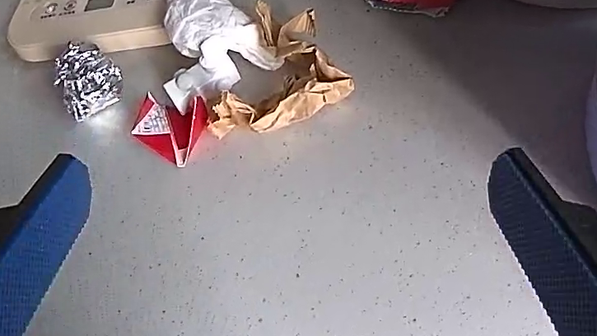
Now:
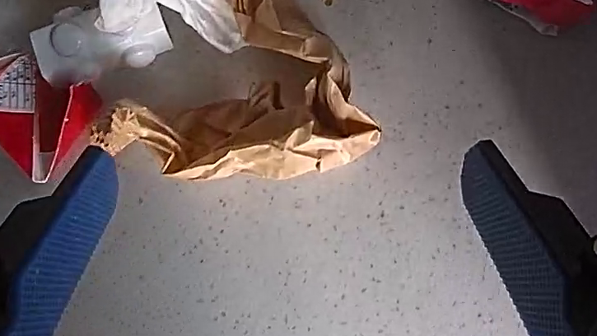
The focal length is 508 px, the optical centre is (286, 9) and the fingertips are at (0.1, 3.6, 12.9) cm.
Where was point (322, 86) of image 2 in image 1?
[316, 63]
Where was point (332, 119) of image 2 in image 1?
[326, 78]
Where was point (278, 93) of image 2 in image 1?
[297, 76]
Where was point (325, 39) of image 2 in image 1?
[313, 44]
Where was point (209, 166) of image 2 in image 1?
[272, 116]
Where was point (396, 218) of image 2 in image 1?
[378, 126]
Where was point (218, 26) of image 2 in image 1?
[261, 58]
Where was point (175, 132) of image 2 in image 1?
[251, 105]
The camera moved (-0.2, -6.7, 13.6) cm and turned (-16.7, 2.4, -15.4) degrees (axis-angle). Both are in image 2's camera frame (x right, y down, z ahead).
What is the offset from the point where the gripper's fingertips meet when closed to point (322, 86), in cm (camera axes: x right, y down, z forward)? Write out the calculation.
Match in image 1: (316, 63)
Lens distortion: small
Without the rotation = (316, 63) rotated by (16.7, -2.4, 15.4) degrees = (299, -81)
Parallax in y = -81 − 86 = -167 px
Pixels from centre = -81 − 9 = -90 px
Depth = (focal length × move down − pixels from centre × move ahead) ÷ parallax = (508 × (-6.7) − (-90) × 13.6) ÷ (-167) = (-3403.6 − (-1224)) ÷ (-167) = -2179.6 ÷ (-167) = 13.1 cm
Right of the camera = (x − centre x) × depth ÷ focal length = (322 − 286) × 13.1 ÷ 508 = 0.9 cm
Down from the camera = (y − centre y) × depth ÷ focal length = (86 − 9) × 13.1 ÷ 508 = 2.0 cm
Offset = (right, down, depth) − fingertips = (0.9, 2.0, 13.1) − (0.1, 3.6, 12.9) = (0.8, -1.6, 0.2) cm
Would the fingertips close on that exact spot? maybe
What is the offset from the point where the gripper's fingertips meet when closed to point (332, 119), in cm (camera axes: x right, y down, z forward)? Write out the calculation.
Match in image 1: (326, 78)
Lens distortion: small
Without the rotation = (326, 78) rotated by (16.7, -2.4, 15.4) degrees = (305, -64)
Parallax in y = -64 − 119 = -183 px
Pixels from centre = -64 − 9 = -73 px
Depth = (focal length × move down − pixels from centre × move ahead) ÷ parallax = (508 × (-6.7) − (-73) × 13.6) ÷ (-183) = (-3403.6 − (-992.8)) ÷ (-183) = -2410.8 ÷ (-183) = 13.2 cm
Right of the camera = (x − centre x) × depth ÷ focal length = (332 − 286) × 13.2 ÷ 508 = 1.2 cm
Down from the camera = (y − centre y) × depth ÷ focal length = (119 − 9) × 13.2 ÷ 508 = 2.9 cm
Offset = (right, down, depth) − fingertips = (1.2, 2.9, 13.2) − (0.1, 3.6, 12.9) = (1.1, -0.7, 0.3) cm
Would the fingertips close on that exact spot? yes
